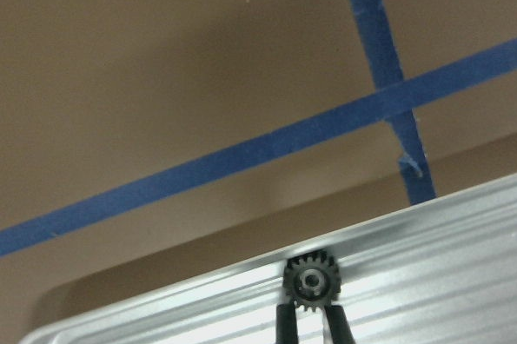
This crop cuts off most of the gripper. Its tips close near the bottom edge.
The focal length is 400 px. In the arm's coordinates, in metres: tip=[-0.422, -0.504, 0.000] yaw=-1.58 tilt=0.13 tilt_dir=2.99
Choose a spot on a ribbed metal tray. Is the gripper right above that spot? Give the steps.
Ribbed metal tray: at (453, 263)
Where the gripper would land: (309, 325)
Offset right in the picture ≈ 0.055 m
Offset up in the picture ≈ 0.027 m
Picture right, in the arm's axes = (cos(yaw), sin(yaw)) = (cos(-1.58), sin(-1.58)) = (-0.009, -1.000)
Picture up, in the arm's axes = (-sin(yaw), cos(yaw)) = (1.000, -0.009)
Move = offset right × picture right + offset up × picture up = 0.055 × (-0.009, -1.000) + 0.027 × (1.000, -0.009) = (0.027, -0.055) m
New position = tip + move = (-0.422, -0.504) + (0.027, -0.055) = (-0.395, -0.559) m
Distance to move = √(0.027² + (-0.055)²) = 0.061 m
Lined up (within 0.02 m)? 0.061 ≥ 0.02, so no
